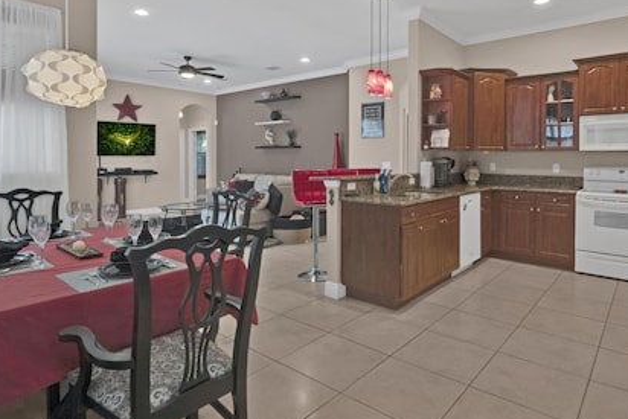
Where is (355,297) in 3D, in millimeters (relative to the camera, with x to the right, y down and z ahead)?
(411, 807, 3741)

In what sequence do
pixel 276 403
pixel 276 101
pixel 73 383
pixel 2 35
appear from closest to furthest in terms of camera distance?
pixel 73 383
pixel 276 403
pixel 2 35
pixel 276 101

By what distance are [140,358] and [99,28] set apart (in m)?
5.30

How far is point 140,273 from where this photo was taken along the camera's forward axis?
4.14ft

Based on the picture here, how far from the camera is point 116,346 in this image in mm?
1711

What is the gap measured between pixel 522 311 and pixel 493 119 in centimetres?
262

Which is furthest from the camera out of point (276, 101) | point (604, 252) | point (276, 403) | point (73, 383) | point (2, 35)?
point (276, 101)

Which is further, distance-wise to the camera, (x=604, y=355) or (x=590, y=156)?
(x=590, y=156)

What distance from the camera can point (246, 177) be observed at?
8.20 meters

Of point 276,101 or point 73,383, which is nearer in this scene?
point 73,383

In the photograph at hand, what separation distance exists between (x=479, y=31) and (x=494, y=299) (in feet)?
11.5

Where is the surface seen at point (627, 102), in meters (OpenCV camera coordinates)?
(3.41, -1.17, 3.94)

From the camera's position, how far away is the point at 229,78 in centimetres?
825

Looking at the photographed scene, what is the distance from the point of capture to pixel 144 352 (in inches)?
53.4

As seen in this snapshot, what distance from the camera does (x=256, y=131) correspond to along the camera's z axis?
8736mm

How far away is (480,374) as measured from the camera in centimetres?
247

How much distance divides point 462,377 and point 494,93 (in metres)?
3.79

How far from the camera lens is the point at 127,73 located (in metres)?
7.93

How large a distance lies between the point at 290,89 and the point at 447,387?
6796 millimetres

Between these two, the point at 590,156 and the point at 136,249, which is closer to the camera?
the point at 136,249

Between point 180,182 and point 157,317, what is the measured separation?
8.23 meters

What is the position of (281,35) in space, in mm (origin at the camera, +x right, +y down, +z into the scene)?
(-456, -2520, 5360)

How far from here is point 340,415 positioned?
7.06 feet
